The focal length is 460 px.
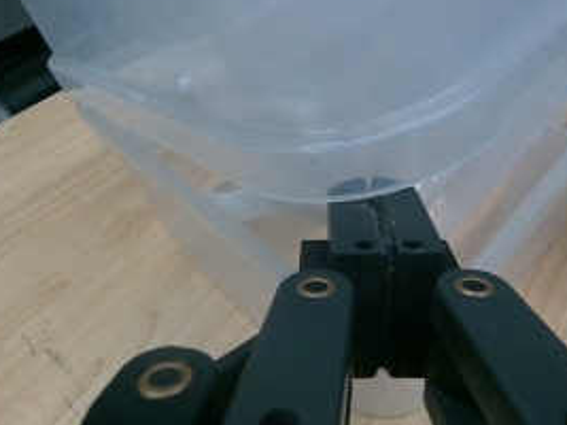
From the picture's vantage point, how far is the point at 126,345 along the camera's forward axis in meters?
0.237

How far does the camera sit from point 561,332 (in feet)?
0.649

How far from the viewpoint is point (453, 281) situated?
3.05 inches

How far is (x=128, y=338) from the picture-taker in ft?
0.783

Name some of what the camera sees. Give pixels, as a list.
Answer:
- box [311,71]

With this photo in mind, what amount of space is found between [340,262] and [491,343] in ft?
0.101

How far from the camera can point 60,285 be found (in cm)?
26.9

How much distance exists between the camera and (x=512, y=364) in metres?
0.057

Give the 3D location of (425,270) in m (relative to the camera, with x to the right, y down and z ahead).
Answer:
(0.026, 0.011, 0.083)

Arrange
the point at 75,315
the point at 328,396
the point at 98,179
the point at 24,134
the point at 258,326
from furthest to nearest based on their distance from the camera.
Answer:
1. the point at 24,134
2. the point at 98,179
3. the point at 75,315
4. the point at 258,326
5. the point at 328,396

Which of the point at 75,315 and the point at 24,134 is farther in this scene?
the point at 24,134

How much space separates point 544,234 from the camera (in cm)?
22.7

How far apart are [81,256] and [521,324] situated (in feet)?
0.868

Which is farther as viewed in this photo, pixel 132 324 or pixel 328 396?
pixel 132 324

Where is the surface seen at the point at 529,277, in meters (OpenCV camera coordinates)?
(0.124, 0.033, 0.219)

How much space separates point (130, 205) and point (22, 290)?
75mm

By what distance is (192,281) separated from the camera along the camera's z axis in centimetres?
25.5

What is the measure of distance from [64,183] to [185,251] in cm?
12.2
